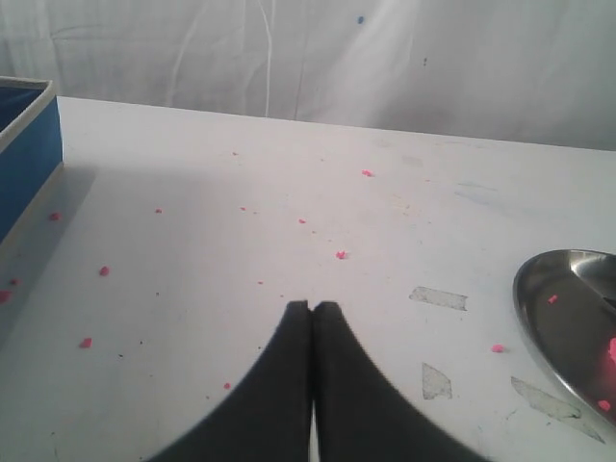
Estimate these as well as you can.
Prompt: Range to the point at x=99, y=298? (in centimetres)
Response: 36.0 centimetres.

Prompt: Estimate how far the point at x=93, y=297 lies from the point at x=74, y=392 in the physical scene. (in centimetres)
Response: 8.5 centimetres.

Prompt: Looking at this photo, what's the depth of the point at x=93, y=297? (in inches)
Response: 14.2 inches.

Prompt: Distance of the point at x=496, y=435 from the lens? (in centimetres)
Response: 31.4 centimetres.

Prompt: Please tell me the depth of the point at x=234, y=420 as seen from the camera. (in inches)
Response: 2.7 inches.

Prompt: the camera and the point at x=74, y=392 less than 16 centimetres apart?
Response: No.

